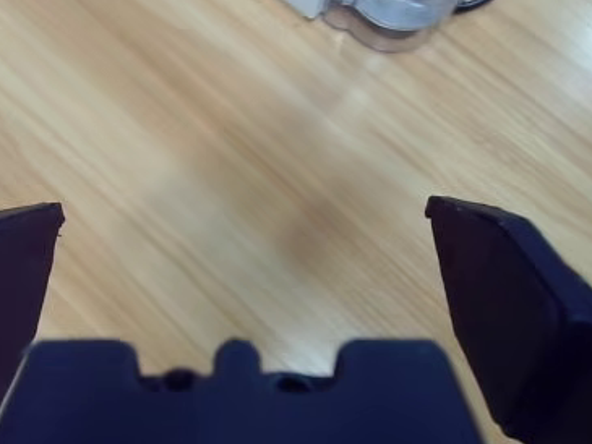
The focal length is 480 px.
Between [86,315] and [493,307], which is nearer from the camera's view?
[493,307]

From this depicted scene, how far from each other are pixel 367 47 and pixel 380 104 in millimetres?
41

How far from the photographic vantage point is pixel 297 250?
0.300 metres

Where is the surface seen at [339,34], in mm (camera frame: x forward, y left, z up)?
(332, -29, 126)

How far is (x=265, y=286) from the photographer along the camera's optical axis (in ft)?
0.963

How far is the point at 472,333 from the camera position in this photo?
108 millimetres

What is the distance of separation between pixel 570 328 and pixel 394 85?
0.883 feet

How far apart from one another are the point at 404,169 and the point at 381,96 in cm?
5.1

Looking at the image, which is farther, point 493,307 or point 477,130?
point 477,130

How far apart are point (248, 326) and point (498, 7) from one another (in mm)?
269

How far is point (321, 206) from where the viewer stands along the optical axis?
30.7cm

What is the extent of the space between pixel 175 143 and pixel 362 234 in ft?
0.434

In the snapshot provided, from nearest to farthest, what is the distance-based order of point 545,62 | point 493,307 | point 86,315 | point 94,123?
point 493,307 < point 86,315 < point 94,123 < point 545,62

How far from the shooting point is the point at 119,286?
286 millimetres

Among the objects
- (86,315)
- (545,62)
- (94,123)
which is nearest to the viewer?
(86,315)

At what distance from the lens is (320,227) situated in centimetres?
30.4

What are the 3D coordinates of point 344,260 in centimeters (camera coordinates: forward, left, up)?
(30.1, -2.9, -2.3)

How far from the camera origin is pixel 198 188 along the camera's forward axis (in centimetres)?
30.3

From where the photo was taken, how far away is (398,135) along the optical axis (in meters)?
0.320

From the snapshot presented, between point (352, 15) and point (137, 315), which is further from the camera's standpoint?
point (352, 15)

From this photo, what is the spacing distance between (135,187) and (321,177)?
0.392 feet

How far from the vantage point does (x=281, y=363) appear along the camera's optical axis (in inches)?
11.22

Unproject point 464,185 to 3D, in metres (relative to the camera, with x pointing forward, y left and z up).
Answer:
(0.316, -0.104, 0.023)
